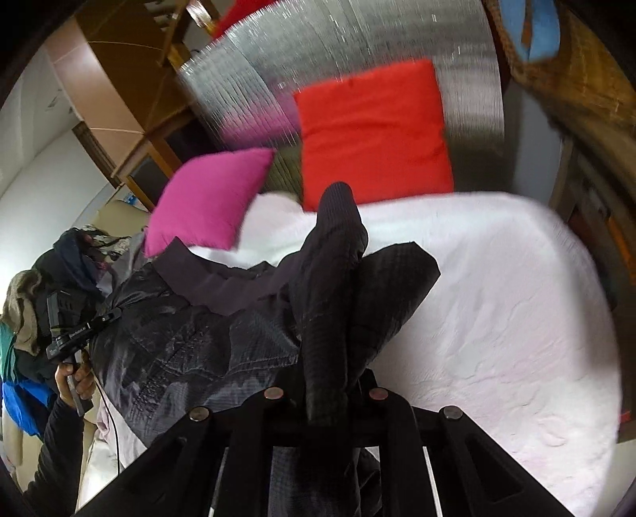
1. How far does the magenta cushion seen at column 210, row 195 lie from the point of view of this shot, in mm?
534
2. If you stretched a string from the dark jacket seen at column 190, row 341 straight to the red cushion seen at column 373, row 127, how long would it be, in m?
0.558
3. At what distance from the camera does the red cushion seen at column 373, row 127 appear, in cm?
48.1
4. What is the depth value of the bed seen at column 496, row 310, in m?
0.276
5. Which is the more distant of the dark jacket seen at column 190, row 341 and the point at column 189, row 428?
dark jacket seen at column 190, row 341
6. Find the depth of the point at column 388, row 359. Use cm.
29.7
